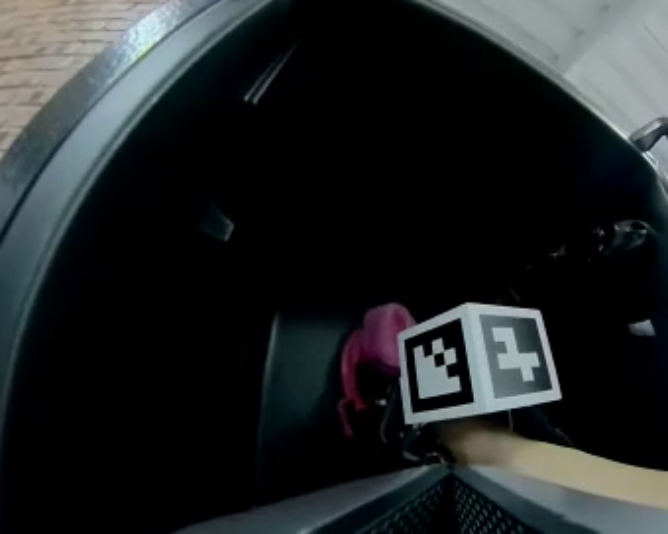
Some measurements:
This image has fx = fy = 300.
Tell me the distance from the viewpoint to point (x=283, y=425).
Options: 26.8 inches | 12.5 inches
12.5 inches
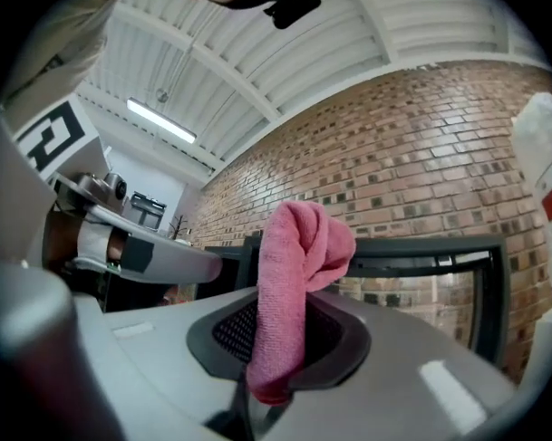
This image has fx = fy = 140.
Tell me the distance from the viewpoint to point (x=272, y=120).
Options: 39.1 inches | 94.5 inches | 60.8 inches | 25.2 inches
60.8 inches
